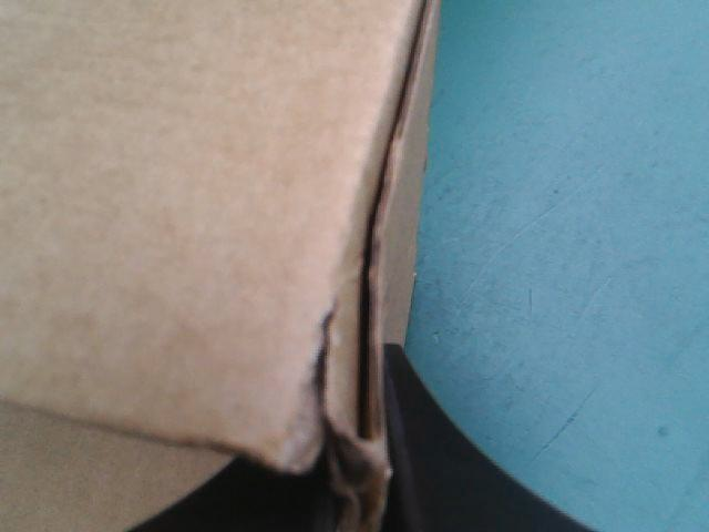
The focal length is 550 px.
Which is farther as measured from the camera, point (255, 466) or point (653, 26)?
point (653, 26)

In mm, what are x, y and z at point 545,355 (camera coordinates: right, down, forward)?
(88, 52, 250)

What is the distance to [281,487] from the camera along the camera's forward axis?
0.069m

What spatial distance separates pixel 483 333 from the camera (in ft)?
0.842

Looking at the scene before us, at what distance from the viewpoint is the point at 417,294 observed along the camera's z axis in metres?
0.266

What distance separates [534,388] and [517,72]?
0.161 meters

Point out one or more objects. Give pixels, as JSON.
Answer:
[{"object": "box", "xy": [167, 198]}]

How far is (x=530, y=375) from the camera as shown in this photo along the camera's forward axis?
249 millimetres

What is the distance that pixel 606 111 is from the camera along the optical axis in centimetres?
27.7

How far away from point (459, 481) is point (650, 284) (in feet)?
0.719

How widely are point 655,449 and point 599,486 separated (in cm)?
2.8

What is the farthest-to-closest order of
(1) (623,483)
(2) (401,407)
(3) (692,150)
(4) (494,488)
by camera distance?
(3) (692,150), (1) (623,483), (2) (401,407), (4) (494,488)

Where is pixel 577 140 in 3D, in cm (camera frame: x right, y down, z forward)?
(11.2, -5.0, 27.6)

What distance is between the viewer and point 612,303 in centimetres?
25.2

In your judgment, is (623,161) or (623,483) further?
(623,161)

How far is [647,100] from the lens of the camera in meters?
0.276

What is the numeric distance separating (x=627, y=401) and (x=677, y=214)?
9.1 cm

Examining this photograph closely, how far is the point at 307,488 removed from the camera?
6.9 cm
